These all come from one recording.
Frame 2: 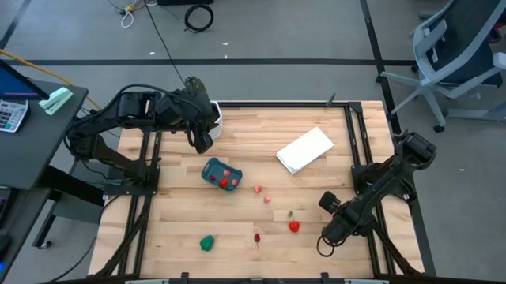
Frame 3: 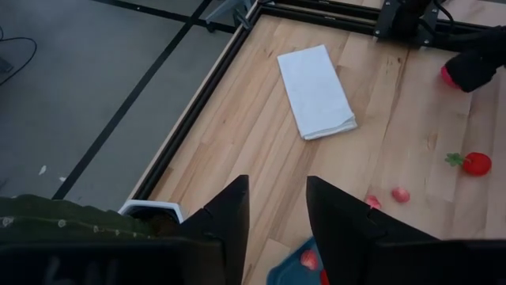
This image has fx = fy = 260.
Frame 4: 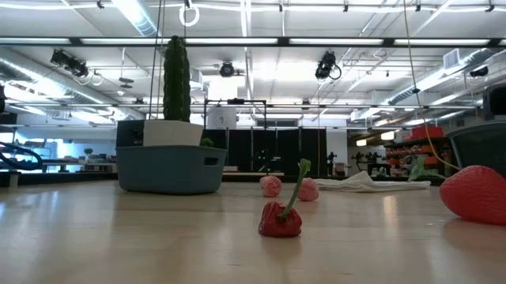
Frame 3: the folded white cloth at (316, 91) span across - 4.7 in.
